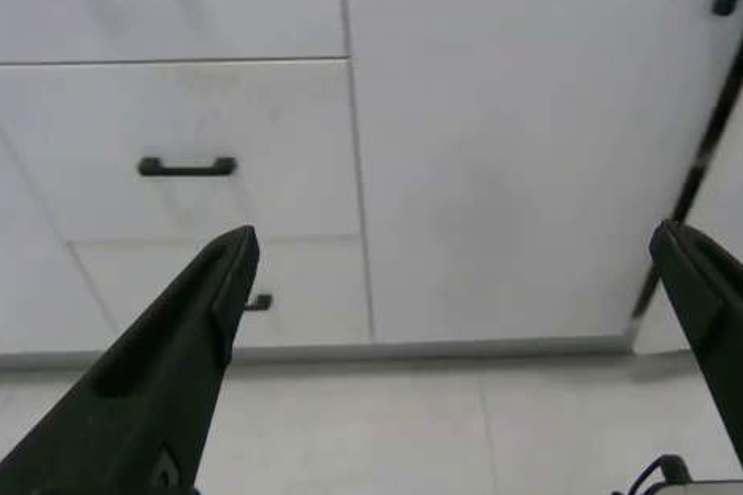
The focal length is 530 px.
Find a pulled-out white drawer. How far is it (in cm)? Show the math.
Location: (93, 116)
Edge pixels: (19, 155), (352, 149)
Apparent span = sqrt((352 - 19)^2 + (155 - 149)^2) = 333 px
Real span: about 35.8 cm
Distance = focal length * real span / apparent span = 530 * 35.8 / 333 = 57.0 cm
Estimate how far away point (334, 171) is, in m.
0.59
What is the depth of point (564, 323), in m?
0.78
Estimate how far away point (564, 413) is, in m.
0.82
